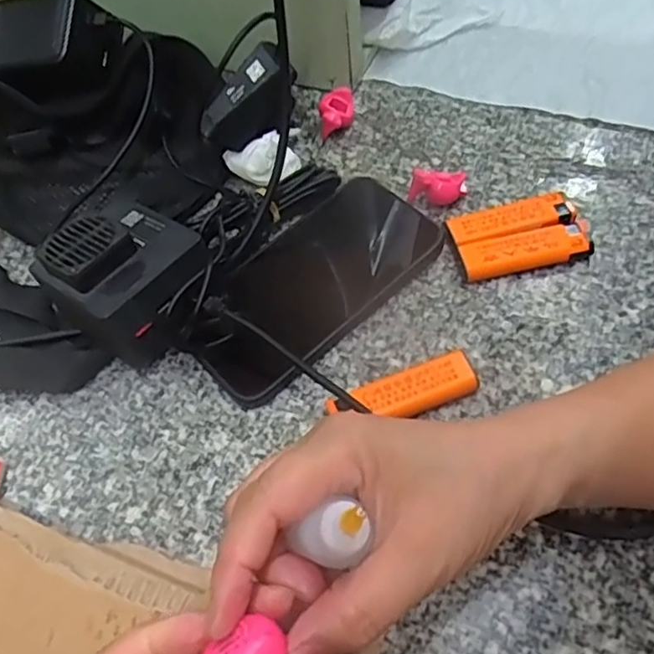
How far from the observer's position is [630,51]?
454 millimetres

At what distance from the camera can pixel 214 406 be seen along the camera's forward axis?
0.358m

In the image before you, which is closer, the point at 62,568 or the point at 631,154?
the point at 62,568

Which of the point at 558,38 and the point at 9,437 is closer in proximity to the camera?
the point at 9,437

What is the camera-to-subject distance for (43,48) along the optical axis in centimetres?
43.7

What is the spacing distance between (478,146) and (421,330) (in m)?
0.159

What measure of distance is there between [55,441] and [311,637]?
8.36 inches

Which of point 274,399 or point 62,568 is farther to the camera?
point 274,399

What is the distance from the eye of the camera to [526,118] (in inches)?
17.95

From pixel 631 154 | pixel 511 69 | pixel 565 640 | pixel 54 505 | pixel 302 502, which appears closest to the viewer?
pixel 302 502

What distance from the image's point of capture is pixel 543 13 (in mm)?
516

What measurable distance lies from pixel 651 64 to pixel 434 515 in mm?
393

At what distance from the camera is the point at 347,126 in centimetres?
46.3

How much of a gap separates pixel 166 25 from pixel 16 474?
36.7 centimetres

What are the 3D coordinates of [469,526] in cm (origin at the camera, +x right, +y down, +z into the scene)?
(4.8, 6.8, 21.9)

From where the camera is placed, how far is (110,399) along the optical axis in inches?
14.43

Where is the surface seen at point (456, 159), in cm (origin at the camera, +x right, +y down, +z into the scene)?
(9.1, -11.7, 44.1)

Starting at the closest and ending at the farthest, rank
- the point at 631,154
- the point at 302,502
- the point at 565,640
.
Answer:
the point at 302,502 → the point at 565,640 → the point at 631,154

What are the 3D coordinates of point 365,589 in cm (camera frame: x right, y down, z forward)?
(1.2, 8.3, 20.6)

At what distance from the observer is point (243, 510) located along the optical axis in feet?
0.682

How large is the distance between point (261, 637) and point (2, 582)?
0.172 m

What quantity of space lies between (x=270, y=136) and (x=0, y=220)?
0.604ft

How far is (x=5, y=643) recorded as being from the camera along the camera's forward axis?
0.293 metres
